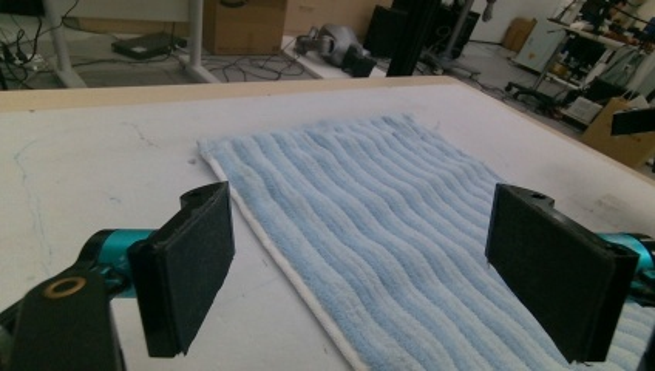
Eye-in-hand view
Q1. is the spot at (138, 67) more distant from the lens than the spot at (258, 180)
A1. yes

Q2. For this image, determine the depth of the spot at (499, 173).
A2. 35.2 centimetres.

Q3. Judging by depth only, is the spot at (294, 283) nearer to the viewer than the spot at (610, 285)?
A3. no

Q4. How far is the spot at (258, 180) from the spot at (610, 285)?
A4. That's roughly 20.9 centimetres.

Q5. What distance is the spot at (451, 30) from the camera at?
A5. I'd say 317.1 centimetres.

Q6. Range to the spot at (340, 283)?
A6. It's 18.7 centimetres away.

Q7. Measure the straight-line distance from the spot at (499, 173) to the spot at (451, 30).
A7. Roughly 333.0 centimetres.

